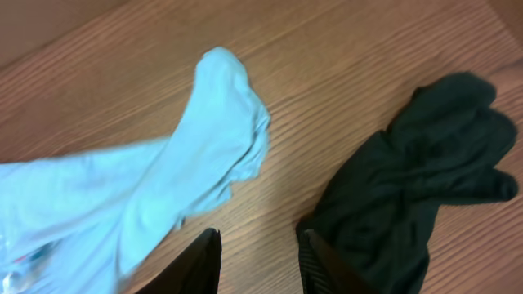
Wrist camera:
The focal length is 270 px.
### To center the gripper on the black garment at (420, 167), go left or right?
Right.

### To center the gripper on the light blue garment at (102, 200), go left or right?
Left.

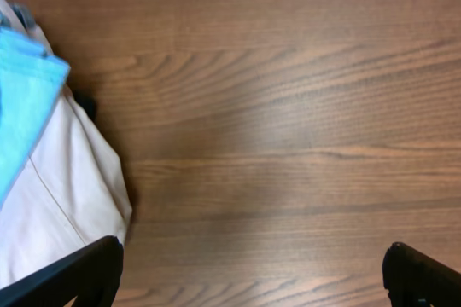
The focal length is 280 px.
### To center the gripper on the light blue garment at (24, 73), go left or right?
Left.

